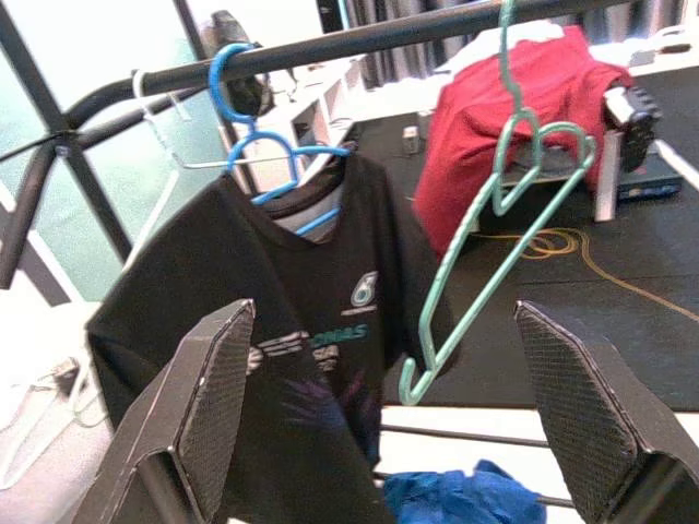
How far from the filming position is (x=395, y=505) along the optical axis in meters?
0.824

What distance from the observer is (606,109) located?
1.233m

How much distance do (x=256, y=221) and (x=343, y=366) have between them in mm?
238

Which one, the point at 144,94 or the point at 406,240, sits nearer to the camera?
the point at 144,94

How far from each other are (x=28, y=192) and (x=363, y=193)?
30.9 cm

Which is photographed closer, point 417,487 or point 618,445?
point 618,445

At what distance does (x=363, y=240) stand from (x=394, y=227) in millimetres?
43

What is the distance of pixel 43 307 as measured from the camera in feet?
3.979

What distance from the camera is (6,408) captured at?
847 millimetres

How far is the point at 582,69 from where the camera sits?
132.3cm

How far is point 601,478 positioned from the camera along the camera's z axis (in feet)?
0.251

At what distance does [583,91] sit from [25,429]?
156.3 cm

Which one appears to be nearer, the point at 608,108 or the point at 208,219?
the point at 208,219

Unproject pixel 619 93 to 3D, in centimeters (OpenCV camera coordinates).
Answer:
(74.5, -43.6, 122.1)

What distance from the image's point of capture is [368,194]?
48.4 cm

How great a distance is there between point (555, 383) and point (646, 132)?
1.309 m

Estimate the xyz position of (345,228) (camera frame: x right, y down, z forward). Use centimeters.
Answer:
(-0.5, -2.5, 47.6)

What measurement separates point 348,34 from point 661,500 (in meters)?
0.293

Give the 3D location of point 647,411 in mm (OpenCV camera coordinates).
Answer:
(50, 27, 74)

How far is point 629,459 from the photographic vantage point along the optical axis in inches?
2.72

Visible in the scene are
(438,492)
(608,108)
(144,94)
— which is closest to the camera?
(144,94)

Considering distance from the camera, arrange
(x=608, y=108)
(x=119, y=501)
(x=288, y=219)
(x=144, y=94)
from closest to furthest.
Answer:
(x=119, y=501) → (x=144, y=94) → (x=288, y=219) → (x=608, y=108)

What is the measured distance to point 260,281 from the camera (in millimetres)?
396
